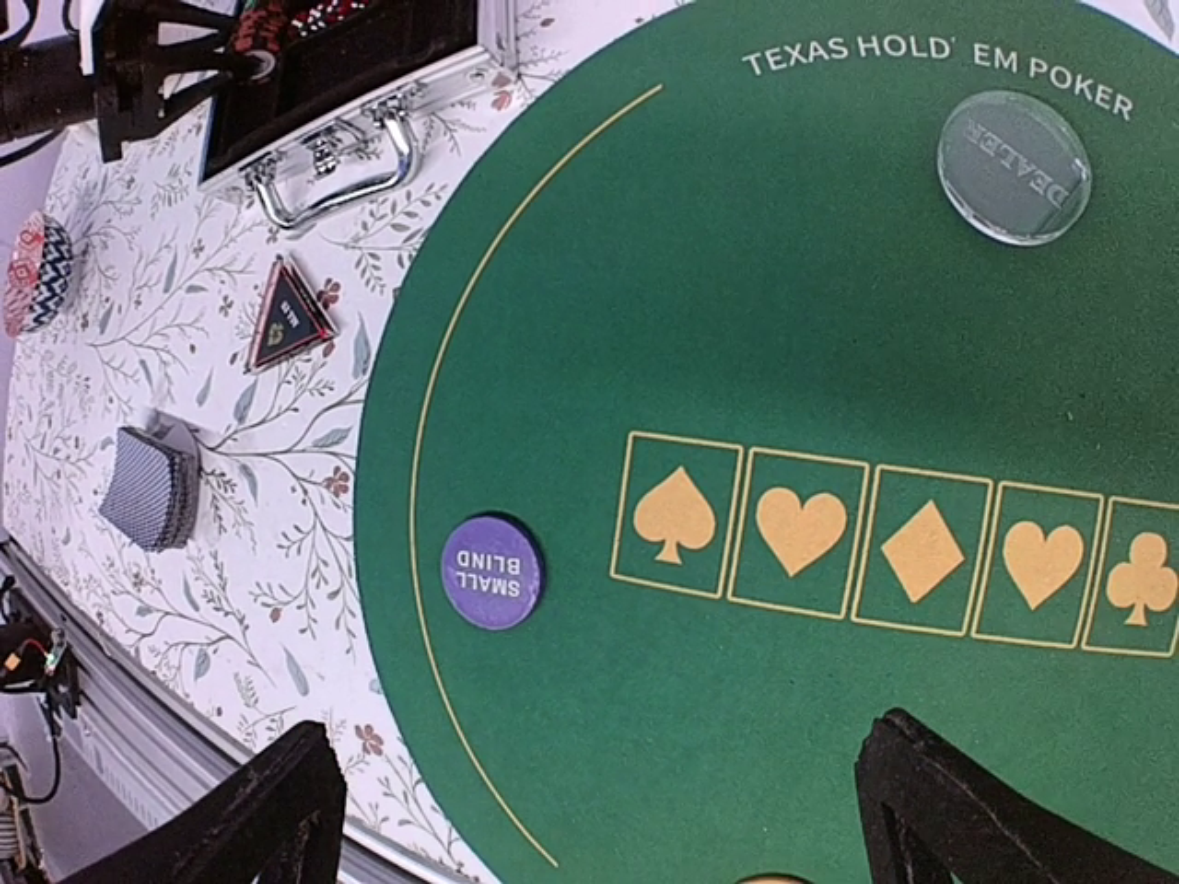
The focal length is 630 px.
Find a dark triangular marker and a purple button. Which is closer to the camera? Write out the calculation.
Dark triangular marker: pixel (291, 317), depth ~ 29.8 cm
Purple button: pixel (492, 575), depth ~ 24.8 cm
Compare the depths: 24.8 < 29.8
Closer: purple button
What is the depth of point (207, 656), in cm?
33.1
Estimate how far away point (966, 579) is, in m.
0.187
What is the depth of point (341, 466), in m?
0.288
